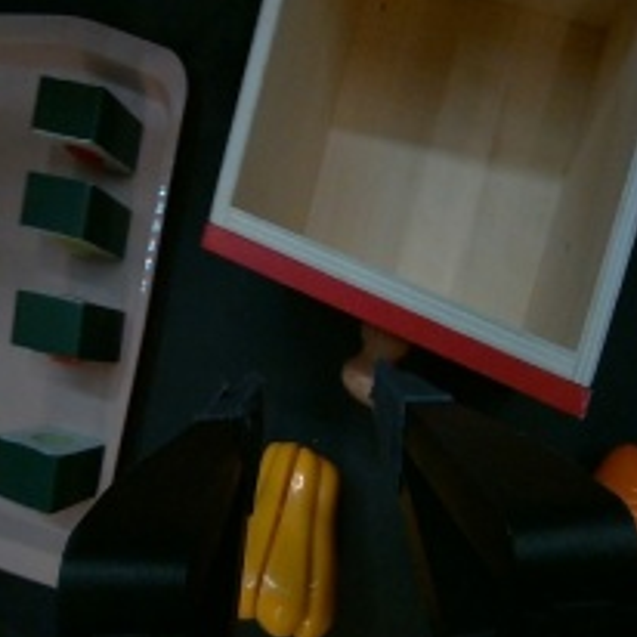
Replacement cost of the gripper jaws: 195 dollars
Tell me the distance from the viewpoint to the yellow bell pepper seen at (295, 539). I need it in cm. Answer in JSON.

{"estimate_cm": 21.0}

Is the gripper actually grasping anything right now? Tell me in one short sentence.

No, the gripper's jaws are apart and it doesn't appear to be grasping anything.

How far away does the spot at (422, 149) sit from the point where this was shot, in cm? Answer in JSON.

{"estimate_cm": 22.9}

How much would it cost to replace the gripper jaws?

Replacing the gripper jaws would cost 195 dollars.

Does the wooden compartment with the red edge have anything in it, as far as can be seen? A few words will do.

Looks empty

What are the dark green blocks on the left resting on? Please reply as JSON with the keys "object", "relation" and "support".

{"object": "dark green blocks", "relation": "on", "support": "pale pink tray"}

